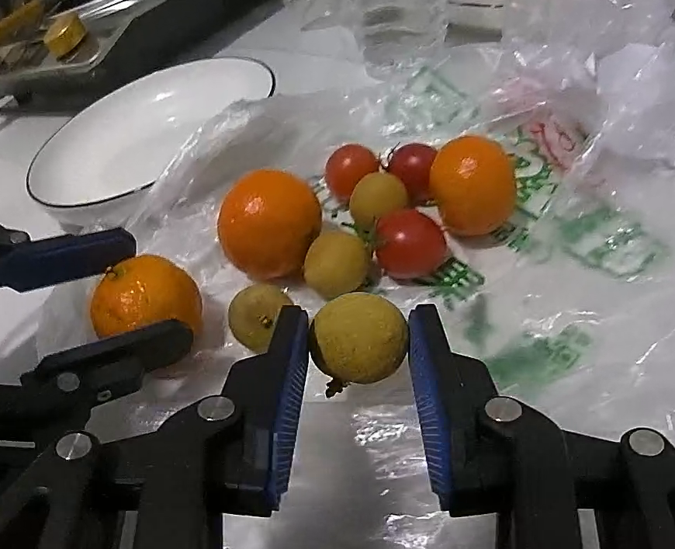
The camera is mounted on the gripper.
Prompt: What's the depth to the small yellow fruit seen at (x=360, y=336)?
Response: 114 millimeters

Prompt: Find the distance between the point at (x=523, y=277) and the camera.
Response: 176 millimeters

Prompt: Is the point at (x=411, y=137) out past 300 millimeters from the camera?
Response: No

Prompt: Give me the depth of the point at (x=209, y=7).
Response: 433 millimeters

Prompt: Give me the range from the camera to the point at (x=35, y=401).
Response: 112 millimeters

